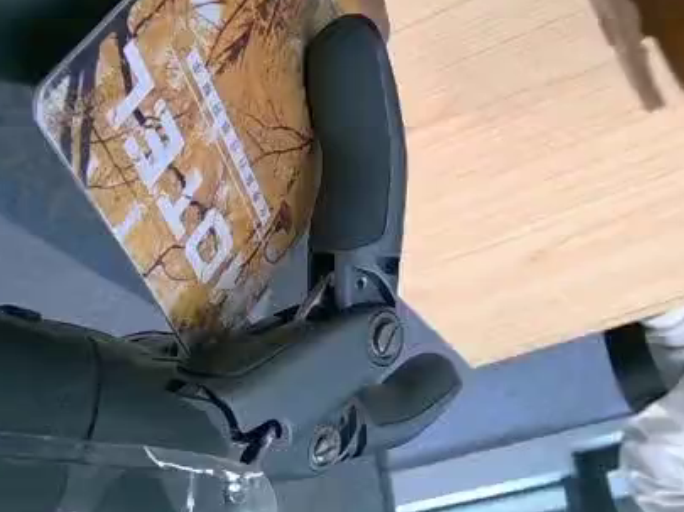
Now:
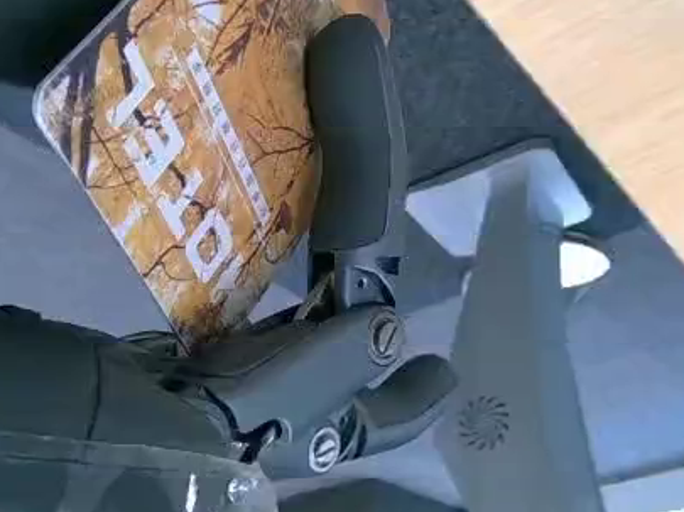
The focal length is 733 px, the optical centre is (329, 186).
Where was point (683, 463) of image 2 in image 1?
[482, 447]
